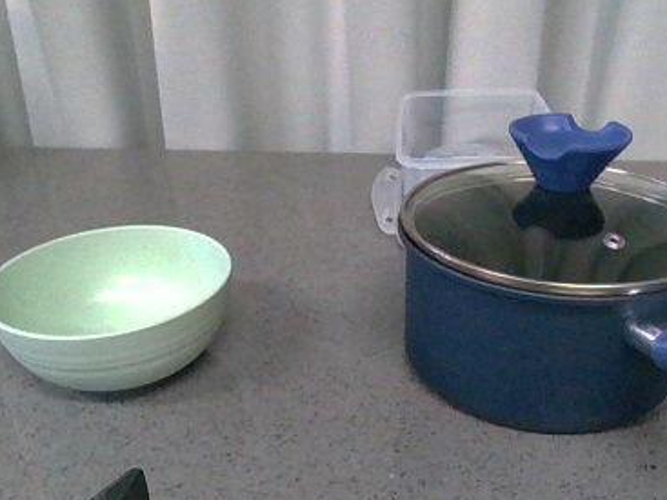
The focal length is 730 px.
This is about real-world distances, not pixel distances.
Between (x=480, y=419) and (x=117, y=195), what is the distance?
1.461 feet

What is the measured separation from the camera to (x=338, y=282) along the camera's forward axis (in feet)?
1.693

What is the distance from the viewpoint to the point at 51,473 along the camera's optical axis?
345 mm

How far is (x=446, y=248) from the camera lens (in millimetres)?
350

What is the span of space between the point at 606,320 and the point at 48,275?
0.321 m

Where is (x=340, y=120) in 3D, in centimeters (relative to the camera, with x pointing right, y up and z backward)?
(0.9, 13.3, -77.9)

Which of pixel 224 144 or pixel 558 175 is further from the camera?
pixel 224 144

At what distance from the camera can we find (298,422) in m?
0.375

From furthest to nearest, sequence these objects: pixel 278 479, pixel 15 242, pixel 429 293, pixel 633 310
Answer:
1. pixel 15 242
2. pixel 429 293
3. pixel 278 479
4. pixel 633 310

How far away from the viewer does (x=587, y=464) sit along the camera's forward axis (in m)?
0.337

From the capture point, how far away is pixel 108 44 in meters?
0.783

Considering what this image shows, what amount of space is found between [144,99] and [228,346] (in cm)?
46.2

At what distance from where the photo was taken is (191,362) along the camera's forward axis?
1.399 ft

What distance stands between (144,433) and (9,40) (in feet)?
1.896

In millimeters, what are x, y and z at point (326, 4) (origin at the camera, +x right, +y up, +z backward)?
(-6, 234, -725)

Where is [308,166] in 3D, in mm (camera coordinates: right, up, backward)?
(-25, 83, -755)

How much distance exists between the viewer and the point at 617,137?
1.153 ft

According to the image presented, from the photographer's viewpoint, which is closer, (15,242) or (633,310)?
(633,310)

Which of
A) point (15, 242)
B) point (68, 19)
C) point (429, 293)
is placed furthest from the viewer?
point (68, 19)

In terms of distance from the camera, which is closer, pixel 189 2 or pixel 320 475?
pixel 320 475

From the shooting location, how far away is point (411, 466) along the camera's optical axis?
0.341 metres

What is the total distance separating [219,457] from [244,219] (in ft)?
1.018

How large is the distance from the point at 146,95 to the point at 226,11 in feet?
0.472
